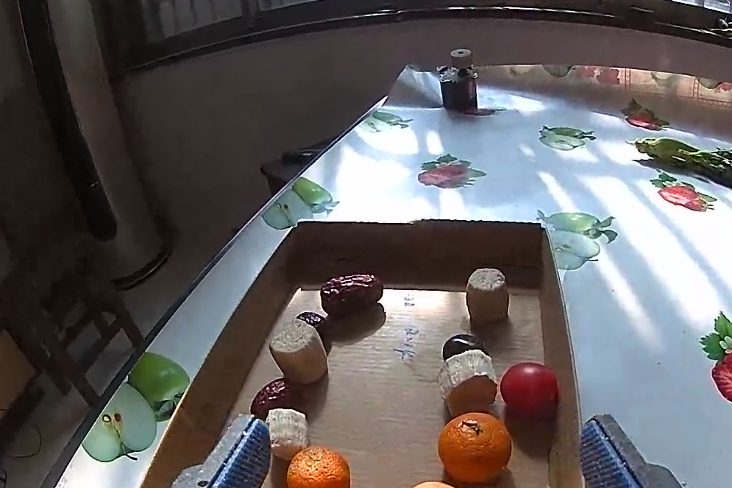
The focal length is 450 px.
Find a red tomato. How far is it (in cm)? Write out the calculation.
Position in the image: (529, 389)
Edge pixels: (529, 361), (529, 419)
Span in pixels = 419 - 361 = 58 px
True span ≈ 3.1 cm
Depth = focal length * true span / span in pixels = 450 * 3.1 / 58 = 24.1 cm
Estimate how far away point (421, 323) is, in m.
0.31
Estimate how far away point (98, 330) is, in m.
1.40
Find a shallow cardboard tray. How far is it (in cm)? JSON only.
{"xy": [558, 332], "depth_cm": 26.1}
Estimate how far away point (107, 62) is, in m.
1.35
